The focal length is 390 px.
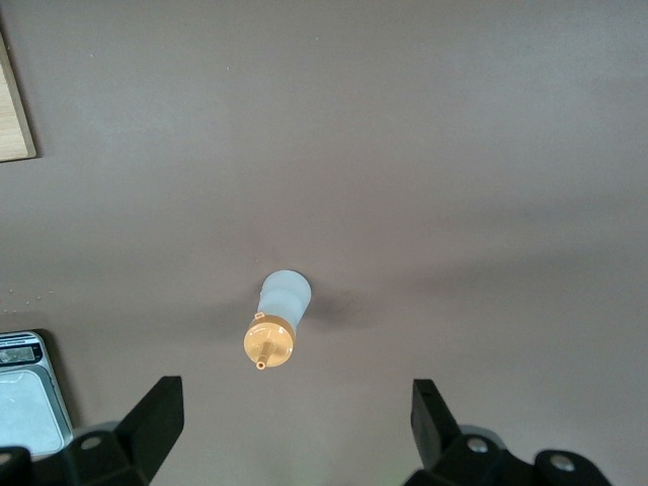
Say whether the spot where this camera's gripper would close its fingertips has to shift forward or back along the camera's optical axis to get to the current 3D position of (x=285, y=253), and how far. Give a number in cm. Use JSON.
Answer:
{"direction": "forward", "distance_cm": 39.2}

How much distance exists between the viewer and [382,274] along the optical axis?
22.05 inches

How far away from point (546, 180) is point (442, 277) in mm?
189

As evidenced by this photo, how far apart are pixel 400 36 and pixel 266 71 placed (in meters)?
0.173

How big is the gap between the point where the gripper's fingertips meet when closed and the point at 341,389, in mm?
475

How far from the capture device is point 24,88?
20.09 inches

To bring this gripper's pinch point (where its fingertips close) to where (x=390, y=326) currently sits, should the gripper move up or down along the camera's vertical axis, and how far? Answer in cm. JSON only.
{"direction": "down", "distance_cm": 6.1}

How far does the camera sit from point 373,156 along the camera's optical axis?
0.520m

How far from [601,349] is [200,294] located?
602 millimetres

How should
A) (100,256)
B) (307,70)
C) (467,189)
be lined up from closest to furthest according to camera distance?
(307,70), (467,189), (100,256)

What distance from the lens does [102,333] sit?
1.951ft

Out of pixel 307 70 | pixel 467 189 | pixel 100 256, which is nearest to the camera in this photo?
pixel 307 70

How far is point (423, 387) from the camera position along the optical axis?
0.138m

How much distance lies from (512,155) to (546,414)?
1.342 feet

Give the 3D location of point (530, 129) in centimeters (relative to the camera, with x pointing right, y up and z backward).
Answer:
(26.5, 15.1, -50.7)

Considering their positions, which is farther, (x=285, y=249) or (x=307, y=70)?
(x=285, y=249)

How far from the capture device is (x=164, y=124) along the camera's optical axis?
517 mm

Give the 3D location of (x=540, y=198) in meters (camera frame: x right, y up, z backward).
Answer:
(0.290, 0.062, -0.528)

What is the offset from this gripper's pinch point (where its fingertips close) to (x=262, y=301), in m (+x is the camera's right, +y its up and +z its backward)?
(-0.068, -0.010, -0.321)

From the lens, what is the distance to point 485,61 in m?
0.488

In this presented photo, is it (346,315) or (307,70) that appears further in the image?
(346,315)

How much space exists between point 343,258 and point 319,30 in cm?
29.7

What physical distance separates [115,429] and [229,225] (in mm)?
447

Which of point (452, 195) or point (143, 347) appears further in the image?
point (143, 347)

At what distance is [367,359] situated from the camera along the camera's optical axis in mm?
594

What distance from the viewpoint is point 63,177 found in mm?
538

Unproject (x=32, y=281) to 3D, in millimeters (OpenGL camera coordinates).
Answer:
(-437, -56, -577)
